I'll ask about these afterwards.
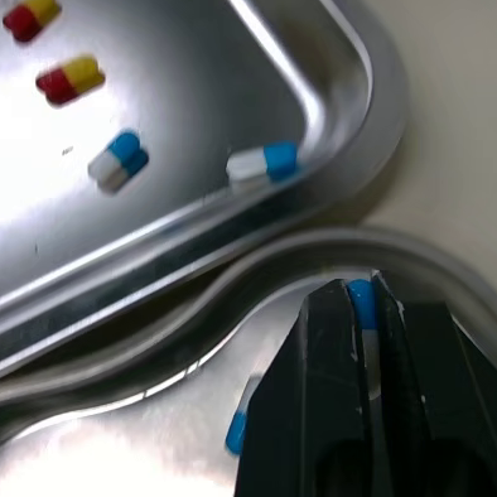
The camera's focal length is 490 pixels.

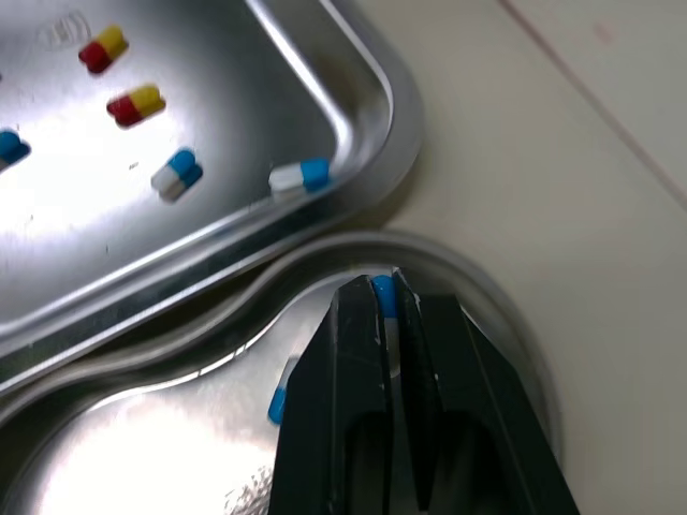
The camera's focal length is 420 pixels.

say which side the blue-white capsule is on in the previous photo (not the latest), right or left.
left

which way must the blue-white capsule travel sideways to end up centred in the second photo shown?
right

